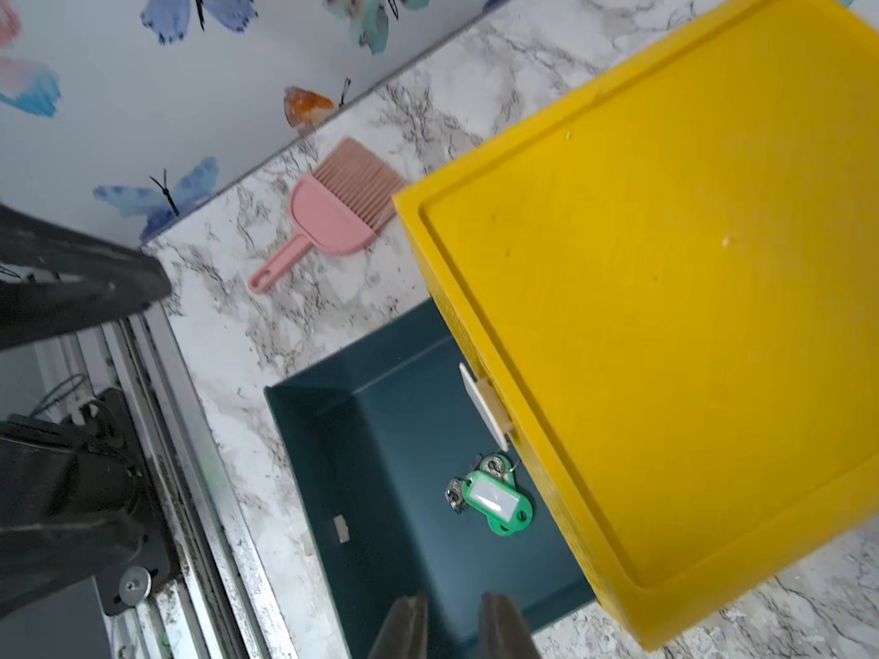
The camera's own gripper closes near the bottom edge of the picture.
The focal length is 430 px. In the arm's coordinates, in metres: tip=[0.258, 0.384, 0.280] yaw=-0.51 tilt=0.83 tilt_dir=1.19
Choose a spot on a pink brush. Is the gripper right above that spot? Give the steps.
Pink brush: at (341, 206)
Spot straight below the gripper: (443, 626)
Error right in the picture ≈ -0.147 m
Error up in the picture ≈ 0.341 m
Picture right, in the arm's axes = (cos(yaw), sin(yaw)) = (cos(-0.51), sin(-0.51)) = (0.873, -0.488)
Picture up, in the arm's axes = (-sin(yaw), cos(yaw)) = (0.488, 0.873)
Move = error right * picture right + error up * picture up = -0.147 * (0.873, -0.488) + 0.341 * (0.488, 0.873) = (0.038, 0.369) m
Goal = tip + move = (0.258, 0.384) + (0.038, 0.369) = (0.296, 0.753) m
Distance to move = sqrt(0.038^2 + 0.369^2) = 0.371 m
Lined up (within 0.02 m)? 0.371 >= 0.02, so no
